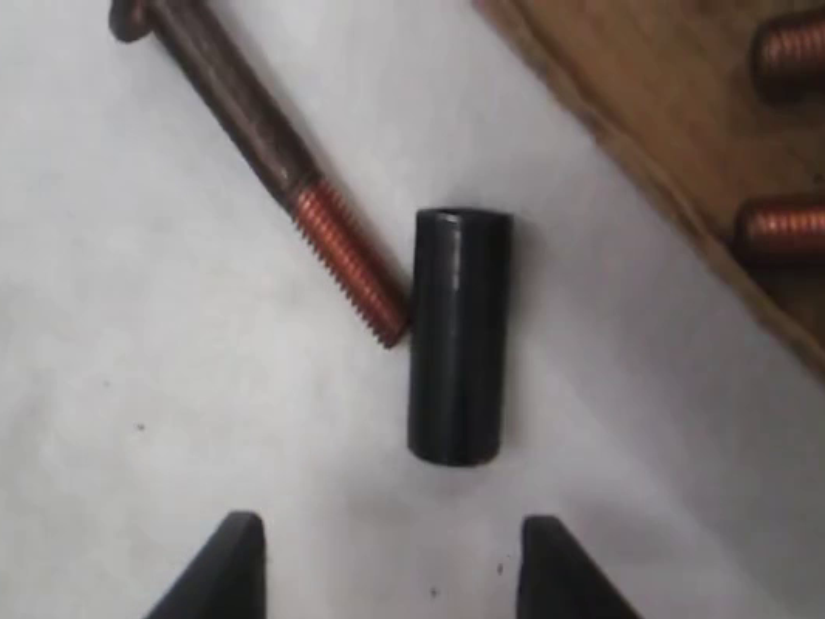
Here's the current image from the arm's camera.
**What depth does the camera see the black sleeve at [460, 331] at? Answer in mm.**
The camera is separated from the black sleeve at [460, 331] by 125 mm.

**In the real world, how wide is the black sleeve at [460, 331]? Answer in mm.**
The black sleeve at [460, 331] has a width of 16 mm.

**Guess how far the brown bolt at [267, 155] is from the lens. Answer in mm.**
From the viewpoint of this photo, the brown bolt at [267, 155] is 132 mm away.

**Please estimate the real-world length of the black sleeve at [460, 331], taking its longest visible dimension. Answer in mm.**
Tip to tip, the black sleeve at [460, 331] measures about 42 mm.

